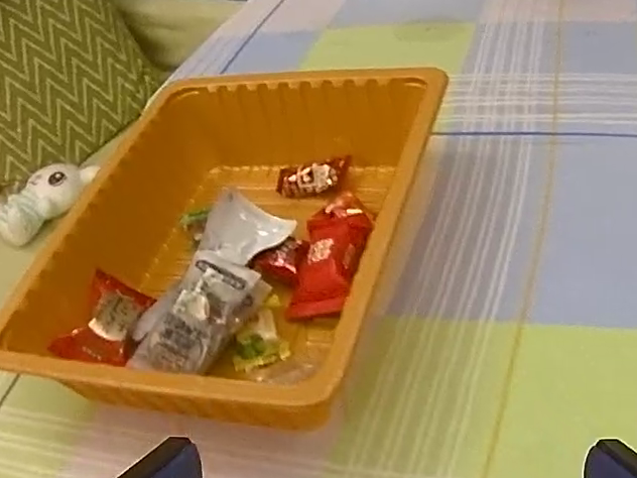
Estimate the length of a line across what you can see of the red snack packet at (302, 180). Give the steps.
Real size ≈ 4.9 cm
Edge pixels: (277, 186), (347, 172)
Size in the image = √((347 - 277)² + (186 - 172)²) = 71 px
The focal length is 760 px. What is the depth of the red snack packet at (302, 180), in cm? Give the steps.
Distance = focal length × real size / size in the image = 760 × 4.9 / 71 = 52.5 cm
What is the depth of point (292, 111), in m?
0.521
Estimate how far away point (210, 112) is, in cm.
53.7
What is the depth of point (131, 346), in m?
0.419
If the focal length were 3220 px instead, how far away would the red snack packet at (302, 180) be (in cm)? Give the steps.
Distance = focal length × real size / size in the image = 3220 × 4.9 / 71 = 222.2 cm
